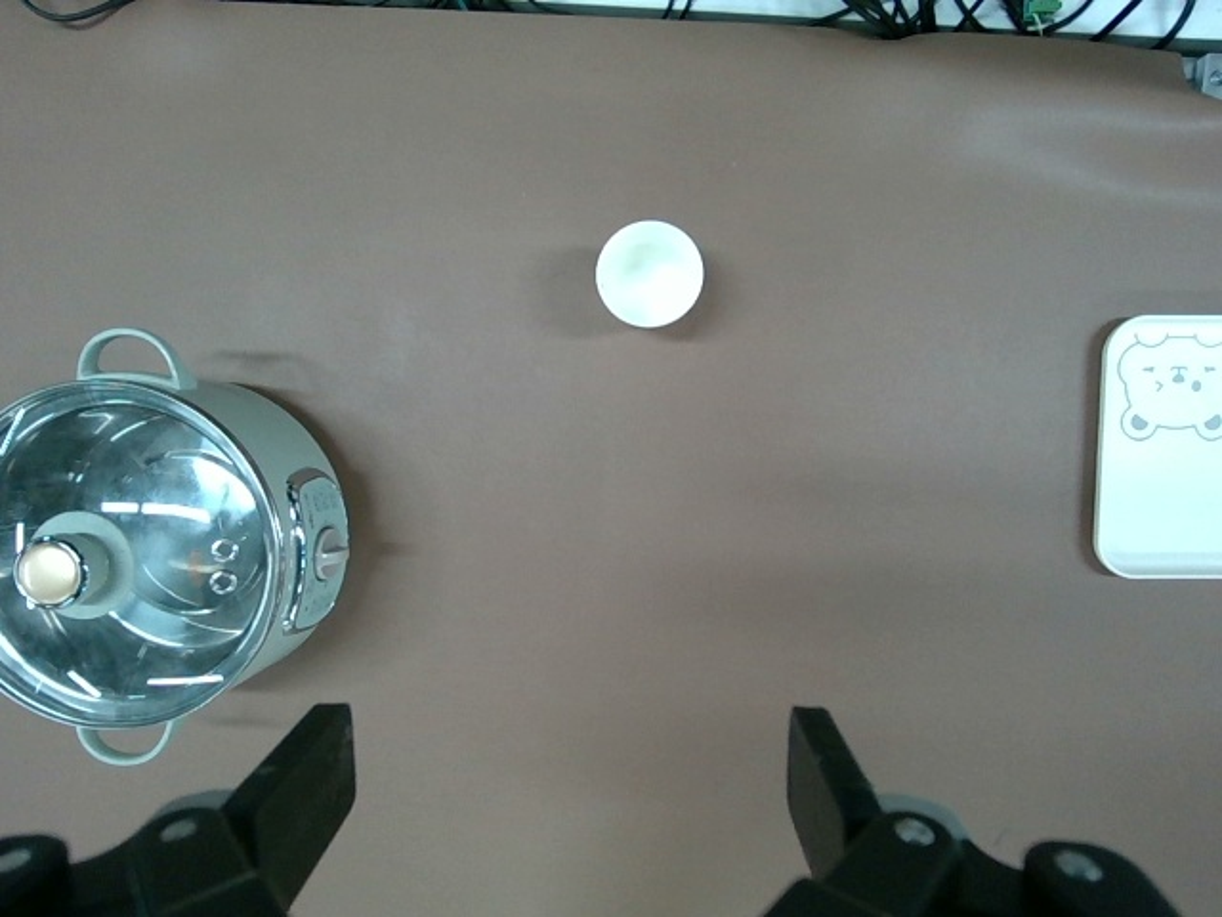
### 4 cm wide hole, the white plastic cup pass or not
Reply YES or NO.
NO

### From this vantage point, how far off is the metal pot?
57.0 cm

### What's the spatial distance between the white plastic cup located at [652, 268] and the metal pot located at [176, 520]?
41.8 cm

